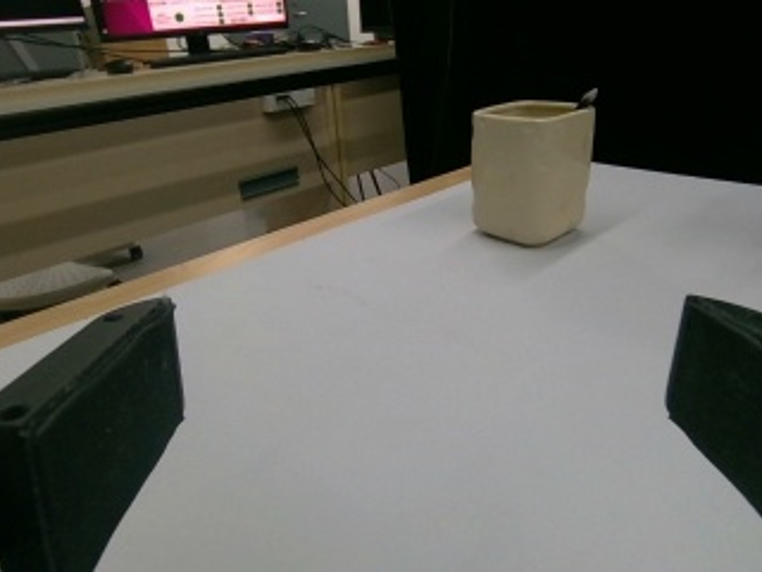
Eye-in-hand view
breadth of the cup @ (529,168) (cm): 9.6
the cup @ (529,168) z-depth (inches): 16.1
